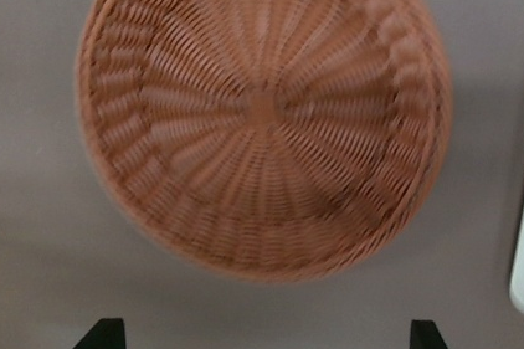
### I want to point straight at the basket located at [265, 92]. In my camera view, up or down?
up

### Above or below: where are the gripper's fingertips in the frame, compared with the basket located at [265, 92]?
below

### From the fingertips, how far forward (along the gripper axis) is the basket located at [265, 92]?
about 26.0 cm

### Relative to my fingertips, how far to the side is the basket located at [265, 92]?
left: 2.2 cm

